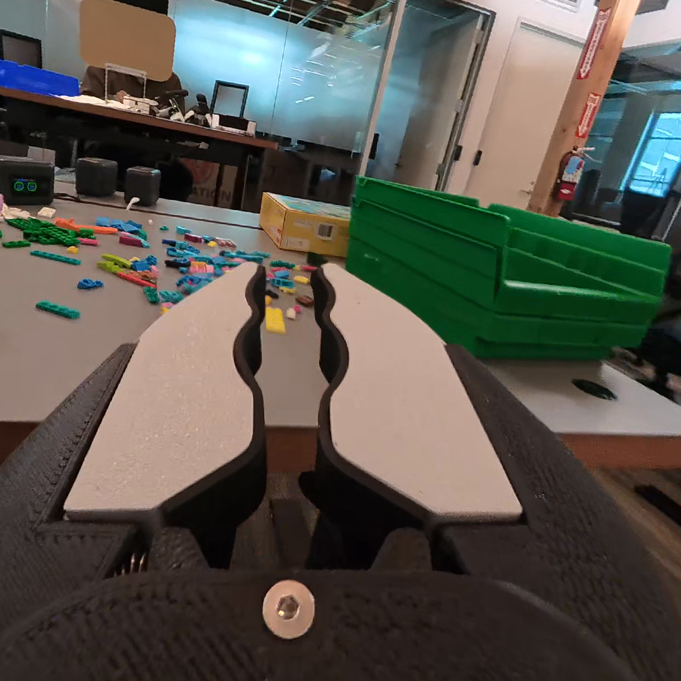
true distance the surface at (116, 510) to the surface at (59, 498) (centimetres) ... 1
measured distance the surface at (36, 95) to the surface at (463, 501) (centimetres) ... 204
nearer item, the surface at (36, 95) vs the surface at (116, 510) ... surface at (116, 510)
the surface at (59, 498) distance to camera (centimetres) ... 6
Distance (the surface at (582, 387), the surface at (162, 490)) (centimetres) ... 43
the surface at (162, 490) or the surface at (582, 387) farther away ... surface at (582, 387)
